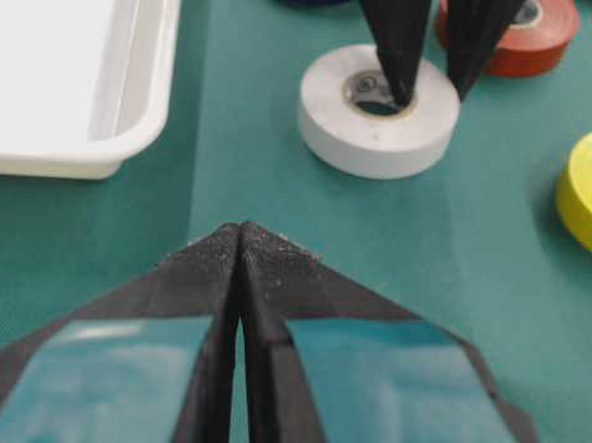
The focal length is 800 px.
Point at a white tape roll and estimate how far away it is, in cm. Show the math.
Pixel: (377, 146)
Opposite edges: (301, 92), (451, 135)
Apparent span = √((451 − 301)² + (135 − 92)²) = 156 px
Real span ≈ 6.6 cm
Depth = focal length × real span ÷ apparent span = 800 × 6.6 ÷ 156 = 33.8 cm
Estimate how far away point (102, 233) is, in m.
0.317
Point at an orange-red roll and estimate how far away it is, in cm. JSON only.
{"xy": [532, 48], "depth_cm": 38.5}
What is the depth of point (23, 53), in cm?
38.4
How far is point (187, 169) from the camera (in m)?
0.342
